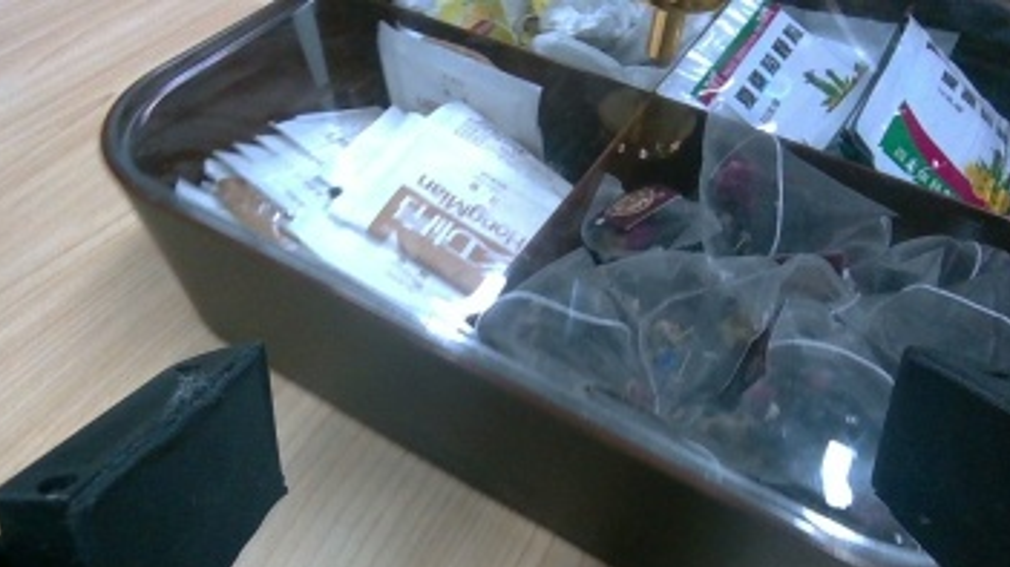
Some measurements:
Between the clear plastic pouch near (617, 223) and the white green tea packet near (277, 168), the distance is 12 cm.
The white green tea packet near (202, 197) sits 20 cm from the camera.
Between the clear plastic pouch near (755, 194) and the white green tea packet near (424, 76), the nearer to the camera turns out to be the clear plastic pouch.
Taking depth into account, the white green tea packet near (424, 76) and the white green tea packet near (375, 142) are 3 cm apart.
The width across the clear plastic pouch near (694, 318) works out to 4 cm.
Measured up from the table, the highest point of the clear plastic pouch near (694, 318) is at 5 cm.
